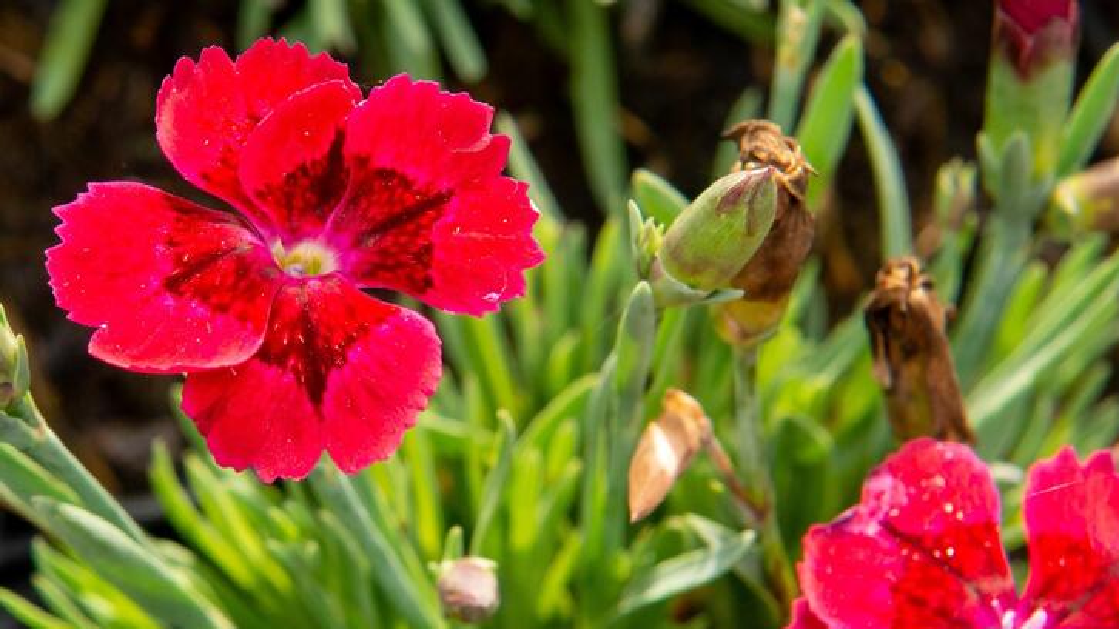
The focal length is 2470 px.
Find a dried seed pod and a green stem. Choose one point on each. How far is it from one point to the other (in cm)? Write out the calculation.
Dried seed pod: at (780, 238), depth ≈ 19.1 cm
Green stem: at (760, 475), depth ≈ 21.1 cm
Offset in the image plane ≈ 1.9 cm
Depth offset = 21.1 - 19.1 = 2.0 cm
Total distance = √(offset in the image plane² + depth offset²) = √(1.9² + 2.0²) = 2.8 cm
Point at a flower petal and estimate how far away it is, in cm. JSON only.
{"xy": [319, 384], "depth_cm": 18.1}
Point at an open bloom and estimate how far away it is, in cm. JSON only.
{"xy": [298, 252], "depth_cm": 18.8}
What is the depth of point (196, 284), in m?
0.182
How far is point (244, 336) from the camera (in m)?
0.181
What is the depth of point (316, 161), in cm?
18.4
